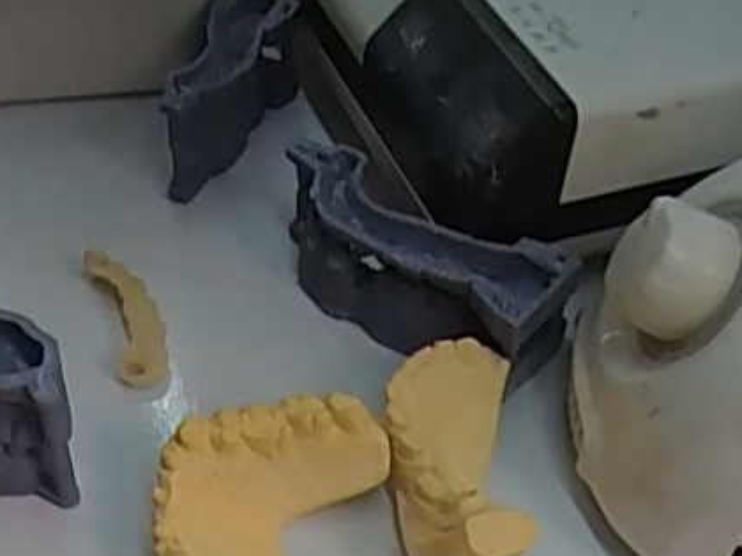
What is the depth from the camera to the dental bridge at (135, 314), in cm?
27.7
